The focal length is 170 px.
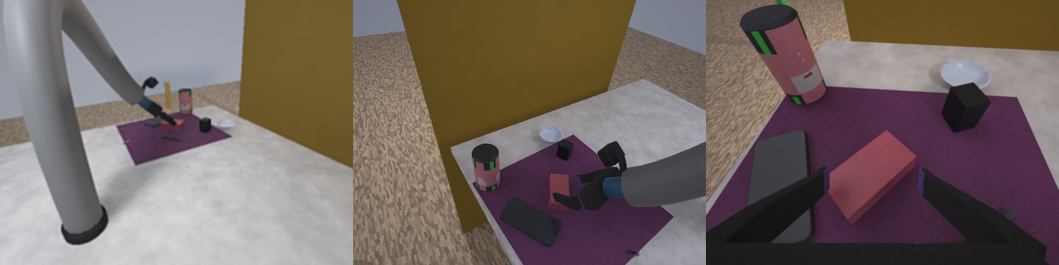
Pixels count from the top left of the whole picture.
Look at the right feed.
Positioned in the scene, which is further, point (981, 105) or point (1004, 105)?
point (1004, 105)

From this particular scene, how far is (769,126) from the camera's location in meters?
0.260

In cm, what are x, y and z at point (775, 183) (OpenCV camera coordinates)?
(-12.5, 6.0, 19.9)

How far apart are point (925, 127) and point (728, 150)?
170.3 cm

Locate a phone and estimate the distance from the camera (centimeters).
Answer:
[780, 172], 20.7 centimeters

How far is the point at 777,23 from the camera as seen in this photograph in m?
0.189

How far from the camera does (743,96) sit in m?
1.723

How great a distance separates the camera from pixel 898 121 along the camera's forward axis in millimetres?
255

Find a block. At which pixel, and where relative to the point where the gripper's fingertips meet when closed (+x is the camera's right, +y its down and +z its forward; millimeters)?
(870,175), offset (-5, 1, 14)

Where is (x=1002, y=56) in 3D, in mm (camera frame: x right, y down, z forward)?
(239, -151, 341)

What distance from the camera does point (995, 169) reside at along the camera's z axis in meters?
0.205

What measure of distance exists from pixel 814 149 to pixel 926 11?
0.502 m

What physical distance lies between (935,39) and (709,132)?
1.928 meters

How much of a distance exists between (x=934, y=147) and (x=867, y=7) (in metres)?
0.497

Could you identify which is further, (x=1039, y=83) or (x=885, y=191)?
(x=1039, y=83)

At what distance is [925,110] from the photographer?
265 mm

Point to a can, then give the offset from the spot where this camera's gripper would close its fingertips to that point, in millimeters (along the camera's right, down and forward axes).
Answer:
(785,51), offset (-111, -143, 45)

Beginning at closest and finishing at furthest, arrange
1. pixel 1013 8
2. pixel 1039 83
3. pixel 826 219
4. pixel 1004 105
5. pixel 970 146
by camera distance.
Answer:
pixel 826 219 < pixel 970 146 < pixel 1004 105 < pixel 1039 83 < pixel 1013 8

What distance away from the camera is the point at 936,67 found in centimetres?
33.1

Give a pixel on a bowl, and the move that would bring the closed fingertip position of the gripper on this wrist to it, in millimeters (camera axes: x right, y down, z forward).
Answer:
[964,73], offset (156, -149, 142)

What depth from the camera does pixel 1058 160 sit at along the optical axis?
211 millimetres
